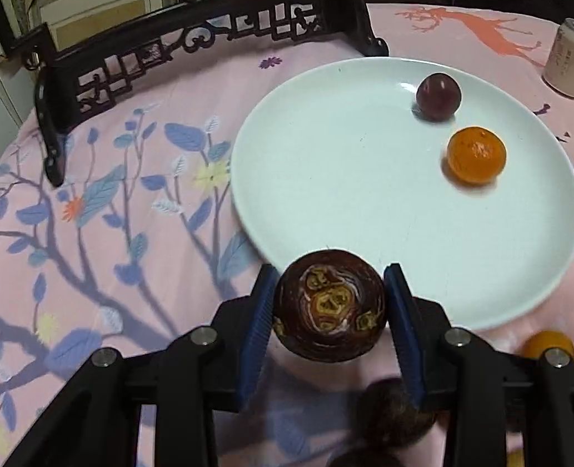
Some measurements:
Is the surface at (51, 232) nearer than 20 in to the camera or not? yep
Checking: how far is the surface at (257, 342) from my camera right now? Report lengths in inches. around 3.7 in
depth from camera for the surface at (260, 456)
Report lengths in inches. around 6.0 in
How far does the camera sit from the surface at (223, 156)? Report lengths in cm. around 27.3 cm
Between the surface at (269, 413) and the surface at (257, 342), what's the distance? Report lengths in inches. around 3.8 in
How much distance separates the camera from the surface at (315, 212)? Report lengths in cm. around 23.0 cm
